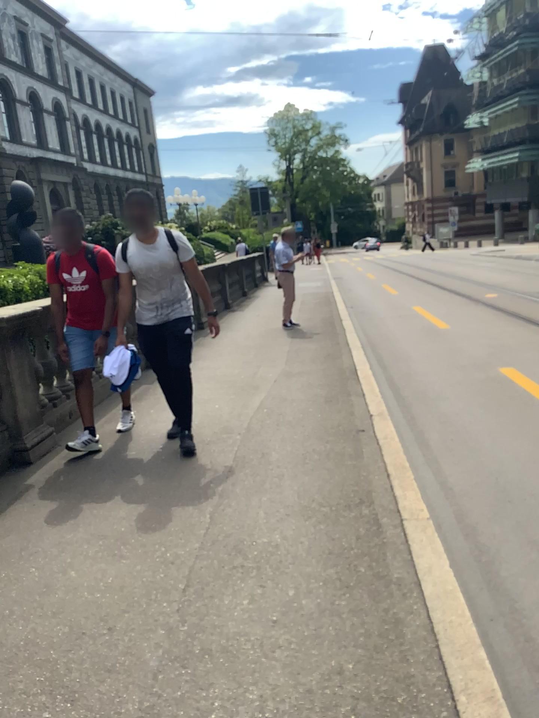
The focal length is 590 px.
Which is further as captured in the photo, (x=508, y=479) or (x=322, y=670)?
(x=508, y=479)

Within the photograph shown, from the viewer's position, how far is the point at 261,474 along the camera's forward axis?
3.74 m

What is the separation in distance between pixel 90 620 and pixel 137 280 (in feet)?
8.11

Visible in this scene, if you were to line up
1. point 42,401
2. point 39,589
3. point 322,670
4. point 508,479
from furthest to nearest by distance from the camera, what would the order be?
1. point 42,401
2. point 508,479
3. point 39,589
4. point 322,670

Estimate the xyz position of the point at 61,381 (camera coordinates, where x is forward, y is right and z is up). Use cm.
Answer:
(447, -156, -23)

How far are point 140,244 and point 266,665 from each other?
297 centimetres

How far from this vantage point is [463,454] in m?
4.02

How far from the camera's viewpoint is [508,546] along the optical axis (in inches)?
110

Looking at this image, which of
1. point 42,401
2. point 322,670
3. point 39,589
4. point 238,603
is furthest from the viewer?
point 42,401

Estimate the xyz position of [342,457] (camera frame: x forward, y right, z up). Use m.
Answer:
(3.89, 0.49, -0.70)

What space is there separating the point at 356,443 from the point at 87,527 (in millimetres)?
1878

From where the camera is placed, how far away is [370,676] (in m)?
1.95

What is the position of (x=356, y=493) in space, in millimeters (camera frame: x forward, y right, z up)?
(3350, 499, -807)

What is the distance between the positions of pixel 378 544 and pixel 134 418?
276cm

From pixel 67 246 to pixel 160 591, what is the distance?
262cm

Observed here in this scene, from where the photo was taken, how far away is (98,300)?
4.35 metres

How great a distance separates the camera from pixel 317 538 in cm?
289

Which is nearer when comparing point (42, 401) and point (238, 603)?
point (238, 603)

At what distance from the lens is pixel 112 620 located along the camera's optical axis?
7.75ft

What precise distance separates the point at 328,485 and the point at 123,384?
1662 millimetres

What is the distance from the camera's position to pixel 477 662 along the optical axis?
2006 millimetres

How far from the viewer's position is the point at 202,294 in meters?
4.28

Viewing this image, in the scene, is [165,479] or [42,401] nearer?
[165,479]
